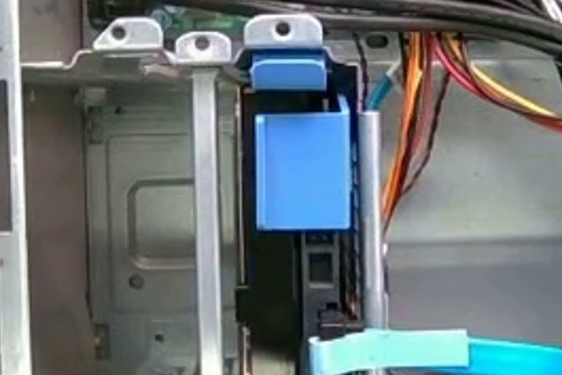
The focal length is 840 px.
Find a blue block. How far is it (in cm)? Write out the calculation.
Location: (302, 145)
Opposite edges: (303, 115), (303, 229)
Size in the image = 229 - 115 = 114 px
Real size: about 2.6 cm
Distance = focal length * real size / size in the image = 840 * 2.6 / 114 = 19.2 cm
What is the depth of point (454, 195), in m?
0.348
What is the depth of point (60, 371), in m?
0.273
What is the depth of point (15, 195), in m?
0.175
